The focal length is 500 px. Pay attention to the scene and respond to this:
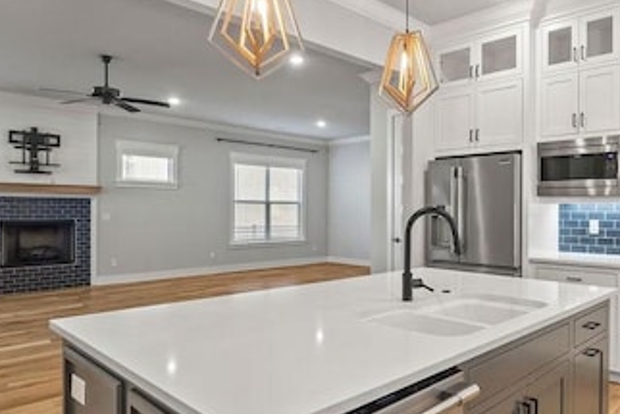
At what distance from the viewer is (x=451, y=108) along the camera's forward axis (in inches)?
164

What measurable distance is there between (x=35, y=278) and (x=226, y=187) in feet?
10.6

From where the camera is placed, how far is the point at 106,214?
335 inches

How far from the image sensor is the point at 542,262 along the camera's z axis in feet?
11.3

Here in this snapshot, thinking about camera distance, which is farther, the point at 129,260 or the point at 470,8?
the point at 129,260

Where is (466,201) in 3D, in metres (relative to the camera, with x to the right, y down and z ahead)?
(1.33, -0.05, 3.94)

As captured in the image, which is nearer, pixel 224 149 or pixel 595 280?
pixel 595 280

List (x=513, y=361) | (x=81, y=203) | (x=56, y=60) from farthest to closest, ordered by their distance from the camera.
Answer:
(x=81, y=203)
(x=56, y=60)
(x=513, y=361)

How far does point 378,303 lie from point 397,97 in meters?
1.04

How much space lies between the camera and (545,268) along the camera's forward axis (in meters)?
3.45

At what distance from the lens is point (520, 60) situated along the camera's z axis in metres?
3.70

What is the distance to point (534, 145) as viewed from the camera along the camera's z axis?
11.8 ft

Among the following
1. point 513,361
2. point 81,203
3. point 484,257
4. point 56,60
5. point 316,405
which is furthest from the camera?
point 81,203

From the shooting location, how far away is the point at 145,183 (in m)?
8.84

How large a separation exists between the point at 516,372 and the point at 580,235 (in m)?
2.82

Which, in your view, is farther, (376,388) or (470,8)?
(470,8)

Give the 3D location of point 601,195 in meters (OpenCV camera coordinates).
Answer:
(2.11, -0.08, 3.23)

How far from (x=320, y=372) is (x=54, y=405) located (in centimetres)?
295

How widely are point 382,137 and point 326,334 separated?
378 cm

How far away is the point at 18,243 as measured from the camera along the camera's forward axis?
7.91 meters

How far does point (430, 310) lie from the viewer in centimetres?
195

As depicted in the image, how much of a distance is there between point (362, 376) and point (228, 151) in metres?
8.85

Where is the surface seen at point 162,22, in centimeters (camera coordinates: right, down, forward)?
(-118, -156, 454)
